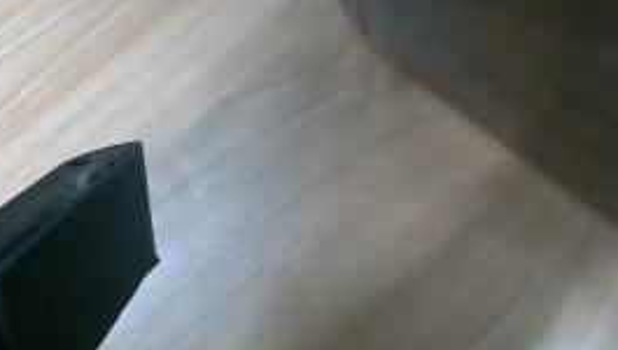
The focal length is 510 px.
Prompt: Between pixel [52, 115] and pixel [518, 225], what's closest to the camera?
Options: pixel [518, 225] | pixel [52, 115]
Response: pixel [518, 225]

Prompt: Tell me if pixel [145, 318] is farther away than pixel [24, 281].
Options: No | Yes
Response: Yes

Prompt: Report the depth value at pixel [423, 106].
Options: 0.08m | 0.15m | 0.02m | 0.04m
Response: 0.15m

Prompt: How far from pixel [518, 225] is pixel [145, 318]?
Options: 0.16m | 0.07m | 0.11m
Response: 0.11m

Prompt: Tell me the distance between pixel [24, 281] and pixel [52, 115].
Options: 0.03m | 0.06m | 0.11m
Response: 0.11m

